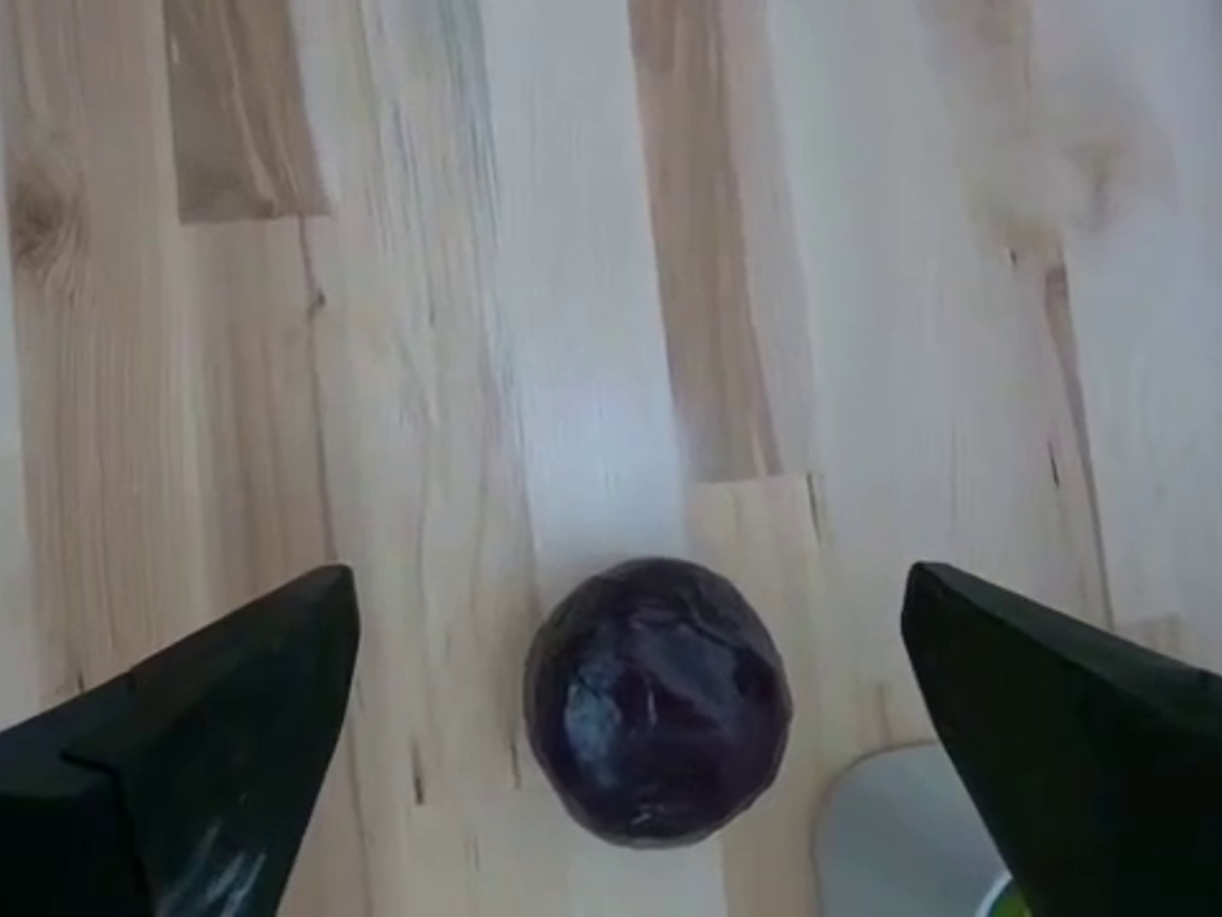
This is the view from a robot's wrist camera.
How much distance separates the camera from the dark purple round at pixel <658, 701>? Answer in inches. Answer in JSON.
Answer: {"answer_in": 7.0}
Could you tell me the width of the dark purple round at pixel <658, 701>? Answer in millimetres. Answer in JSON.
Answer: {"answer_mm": 60}
